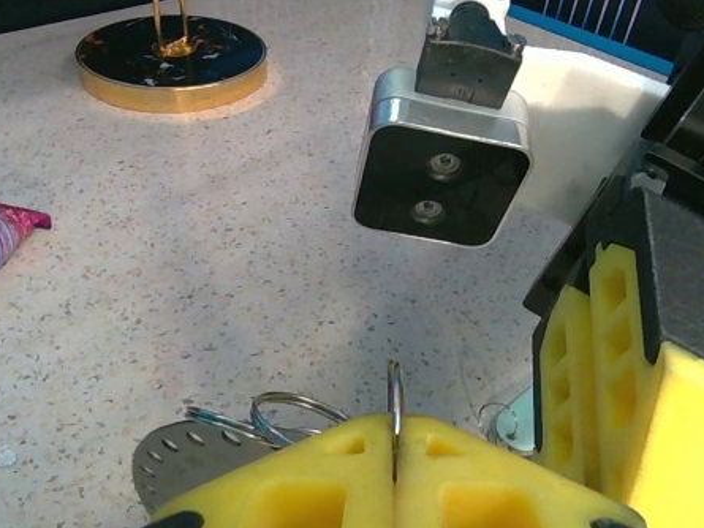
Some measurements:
(1) I want to know how far the surface at x=271, y=70 is from the camera. Round it.
Solution: 55 cm
(2) What is the distance between the camera and the surface at x=658, y=512? Round it.
Solution: 10 cm
(3) How far away does the surface at x=510, y=45 sit from the point where this was shot? Round it.
Solution: 14 cm
(4) Is the surface at x=287, y=15 further back in the scene than the surface at x=486, y=59?
Solution: yes
(5) Give the depth of the surface at x=170, y=217 relative to the camera. Round it.
Solution: 39 cm
(6) Tell me how far into the scene the surface at x=184, y=275 sits, measured from the camera. Round it.
Solution: 35 cm
